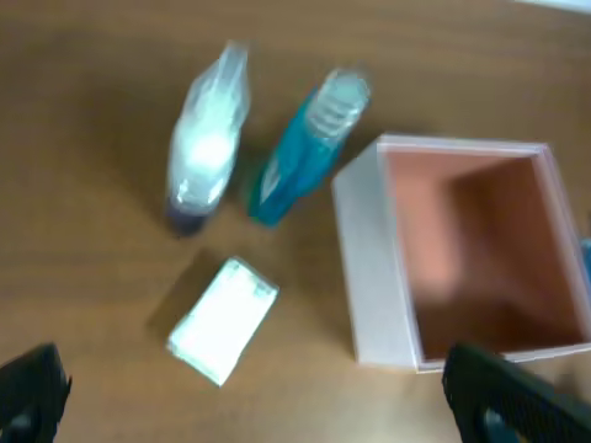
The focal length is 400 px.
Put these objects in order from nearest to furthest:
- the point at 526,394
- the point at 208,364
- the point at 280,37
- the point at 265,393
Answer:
the point at 526,394 < the point at 208,364 < the point at 265,393 < the point at 280,37

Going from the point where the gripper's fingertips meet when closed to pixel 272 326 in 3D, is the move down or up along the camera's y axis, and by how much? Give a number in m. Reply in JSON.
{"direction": "down", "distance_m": 0.063}

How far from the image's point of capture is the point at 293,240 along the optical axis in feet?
1.318

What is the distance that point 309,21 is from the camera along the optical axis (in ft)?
1.616

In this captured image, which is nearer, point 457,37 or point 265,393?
point 265,393

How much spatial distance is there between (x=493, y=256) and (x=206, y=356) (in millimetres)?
339

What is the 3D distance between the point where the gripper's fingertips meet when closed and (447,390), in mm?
46

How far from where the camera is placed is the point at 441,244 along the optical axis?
17.95 inches

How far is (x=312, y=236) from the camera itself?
410mm

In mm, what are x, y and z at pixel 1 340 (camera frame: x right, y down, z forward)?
(-233, 94, 295)

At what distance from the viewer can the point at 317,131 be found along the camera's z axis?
266 millimetres

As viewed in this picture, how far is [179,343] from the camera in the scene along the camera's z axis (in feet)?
1.030

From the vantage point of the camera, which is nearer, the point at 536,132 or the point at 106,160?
the point at 106,160

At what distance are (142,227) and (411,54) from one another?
0.404 meters

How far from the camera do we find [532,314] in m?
0.441

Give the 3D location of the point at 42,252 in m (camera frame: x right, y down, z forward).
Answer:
(-0.216, 0.027, 0.322)

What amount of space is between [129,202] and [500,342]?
40.6 cm

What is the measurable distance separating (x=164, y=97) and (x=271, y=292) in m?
0.226

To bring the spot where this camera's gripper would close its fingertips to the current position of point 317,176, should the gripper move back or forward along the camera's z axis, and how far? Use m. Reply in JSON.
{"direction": "forward", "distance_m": 0.201}

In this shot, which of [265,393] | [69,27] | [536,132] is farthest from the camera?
[536,132]

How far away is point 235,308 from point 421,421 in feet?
0.703

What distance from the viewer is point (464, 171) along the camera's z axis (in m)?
0.450

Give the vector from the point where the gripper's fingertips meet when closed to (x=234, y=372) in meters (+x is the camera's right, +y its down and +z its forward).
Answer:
(-0.045, 0.098, 0.252)

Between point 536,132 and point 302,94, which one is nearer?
point 302,94

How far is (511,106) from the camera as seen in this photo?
1.839 ft

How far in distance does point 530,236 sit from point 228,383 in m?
0.338

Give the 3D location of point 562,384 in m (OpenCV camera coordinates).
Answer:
(0.287, 0.177, 0.455)
